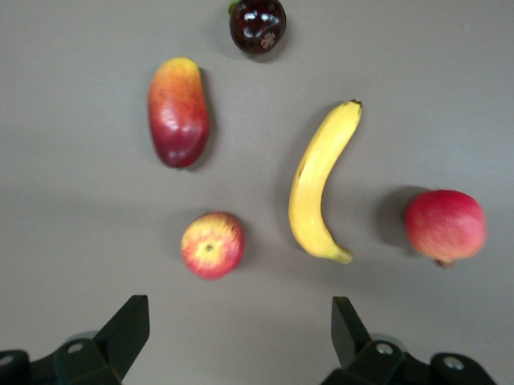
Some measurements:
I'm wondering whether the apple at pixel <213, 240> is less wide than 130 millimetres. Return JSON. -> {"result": true}
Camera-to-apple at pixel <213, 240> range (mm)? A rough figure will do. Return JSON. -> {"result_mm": 338}
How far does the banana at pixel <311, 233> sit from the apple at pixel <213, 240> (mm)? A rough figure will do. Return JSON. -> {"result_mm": 111}
